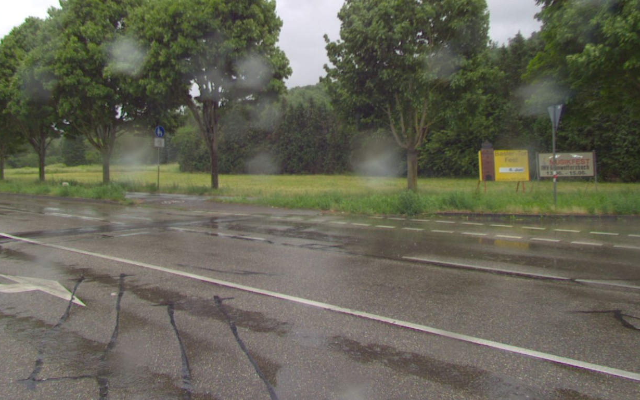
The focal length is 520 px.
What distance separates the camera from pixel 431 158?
48.2 m

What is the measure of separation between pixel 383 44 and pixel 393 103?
110 inches

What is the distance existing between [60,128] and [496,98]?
3538cm

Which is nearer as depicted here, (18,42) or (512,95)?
(18,42)

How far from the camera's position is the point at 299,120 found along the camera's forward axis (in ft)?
198

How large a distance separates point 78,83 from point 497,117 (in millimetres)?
33458

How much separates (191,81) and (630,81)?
19.8 metres

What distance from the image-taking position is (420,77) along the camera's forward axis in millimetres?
21623

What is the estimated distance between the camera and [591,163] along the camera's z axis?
75.6 ft

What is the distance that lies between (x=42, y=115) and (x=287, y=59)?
73.7 ft

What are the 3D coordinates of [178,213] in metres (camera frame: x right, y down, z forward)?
(-4.70, 0.45, 16.95)

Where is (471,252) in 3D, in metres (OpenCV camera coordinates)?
(4.29, 1.42, 15.67)

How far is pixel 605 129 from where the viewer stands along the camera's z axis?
41.1 meters

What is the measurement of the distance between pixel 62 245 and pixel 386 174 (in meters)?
43.5

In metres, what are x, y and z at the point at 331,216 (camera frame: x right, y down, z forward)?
(0.31, 0.46, 16.16)

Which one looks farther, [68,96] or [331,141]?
[331,141]

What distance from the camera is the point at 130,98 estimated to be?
27.1 meters

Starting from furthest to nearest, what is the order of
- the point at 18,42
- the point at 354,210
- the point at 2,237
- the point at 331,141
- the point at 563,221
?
the point at 331,141 > the point at 18,42 > the point at 354,210 > the point at 563,221 > the point at 2,237

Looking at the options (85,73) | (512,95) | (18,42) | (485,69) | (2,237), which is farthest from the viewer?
(512,95)

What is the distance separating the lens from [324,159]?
55711 mm

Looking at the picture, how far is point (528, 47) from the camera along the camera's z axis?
4681cm

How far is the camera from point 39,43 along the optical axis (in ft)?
92.4

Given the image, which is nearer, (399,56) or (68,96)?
(399,56)
